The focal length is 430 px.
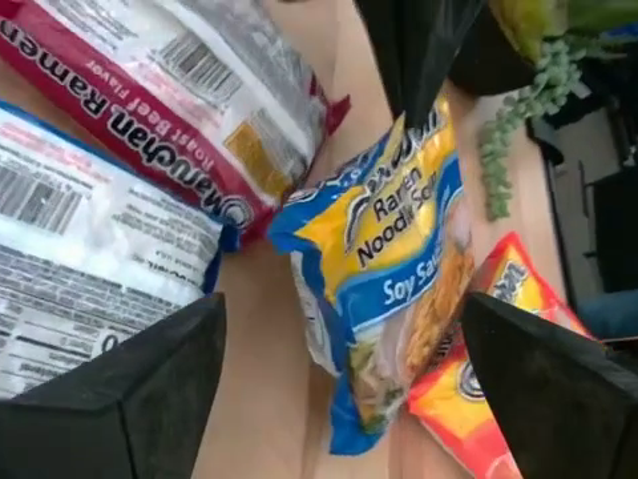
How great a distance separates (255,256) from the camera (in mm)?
190

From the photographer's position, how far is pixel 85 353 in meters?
0.114

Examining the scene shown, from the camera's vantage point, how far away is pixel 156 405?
68 millimetres

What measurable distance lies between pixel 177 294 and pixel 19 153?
6.0 cm

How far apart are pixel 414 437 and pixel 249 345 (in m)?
0.096

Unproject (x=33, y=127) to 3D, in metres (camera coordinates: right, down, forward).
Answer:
(-0.084, -0.033, 0.123)

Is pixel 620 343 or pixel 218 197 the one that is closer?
pixel 218 197

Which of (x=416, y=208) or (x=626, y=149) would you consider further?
(x=626, y=149)

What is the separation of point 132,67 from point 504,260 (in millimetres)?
214

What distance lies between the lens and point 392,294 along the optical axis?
16.0cm

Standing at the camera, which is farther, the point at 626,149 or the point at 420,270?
the point at 626,149

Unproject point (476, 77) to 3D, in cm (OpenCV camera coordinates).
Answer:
(11.9, -12.2, 32.8)

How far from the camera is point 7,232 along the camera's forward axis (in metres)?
0.111

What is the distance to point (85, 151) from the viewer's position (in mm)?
131

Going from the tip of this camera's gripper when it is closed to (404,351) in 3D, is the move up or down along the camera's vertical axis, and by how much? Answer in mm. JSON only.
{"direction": "down", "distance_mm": 25}

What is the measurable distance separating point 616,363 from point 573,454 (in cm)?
1.6

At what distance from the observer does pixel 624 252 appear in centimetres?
215.7

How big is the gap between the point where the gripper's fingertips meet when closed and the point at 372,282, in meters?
0.045

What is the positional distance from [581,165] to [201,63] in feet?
9.769

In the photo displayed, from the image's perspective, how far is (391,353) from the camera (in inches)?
6.43

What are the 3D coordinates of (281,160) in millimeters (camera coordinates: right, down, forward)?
(-15, -32, 172)

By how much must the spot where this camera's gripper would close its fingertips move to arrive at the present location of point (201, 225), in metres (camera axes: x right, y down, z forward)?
(-0.048, -0.025, 0.037)

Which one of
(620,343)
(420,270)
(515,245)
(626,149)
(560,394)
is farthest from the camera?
(626,149)

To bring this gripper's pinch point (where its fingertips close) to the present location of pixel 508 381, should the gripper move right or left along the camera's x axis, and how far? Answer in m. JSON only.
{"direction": "right", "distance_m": 0.031}

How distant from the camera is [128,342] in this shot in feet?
0.252

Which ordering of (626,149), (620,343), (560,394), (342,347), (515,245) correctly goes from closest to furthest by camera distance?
1. (560,394)
2. (342,347)
3. (515,245)
4. (620,343)
5. (626,149)

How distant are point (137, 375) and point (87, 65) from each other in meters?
0.121
